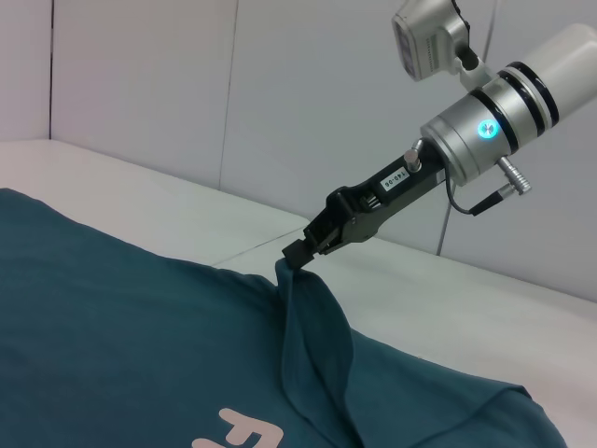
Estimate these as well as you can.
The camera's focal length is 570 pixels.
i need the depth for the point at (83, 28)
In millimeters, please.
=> around 1037 mm
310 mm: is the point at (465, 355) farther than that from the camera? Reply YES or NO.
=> YES
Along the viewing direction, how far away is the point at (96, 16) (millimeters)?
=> around 1019 mm
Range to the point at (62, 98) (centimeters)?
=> around 109.4 cm
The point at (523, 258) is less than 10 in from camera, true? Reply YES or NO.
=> NO
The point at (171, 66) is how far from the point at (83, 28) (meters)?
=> around 0.203 m
